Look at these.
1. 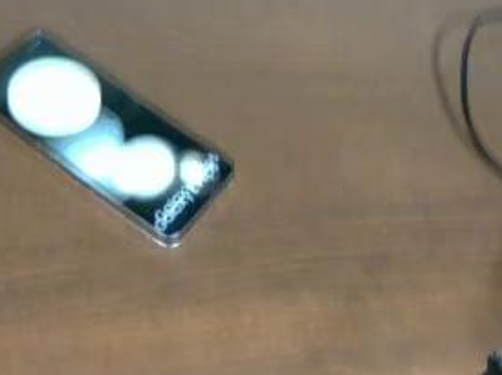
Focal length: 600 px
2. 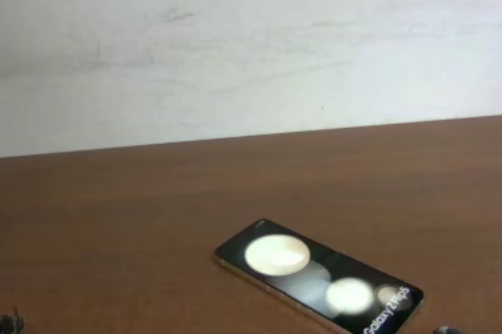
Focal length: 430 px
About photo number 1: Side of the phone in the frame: left.
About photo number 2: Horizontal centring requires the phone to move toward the left.
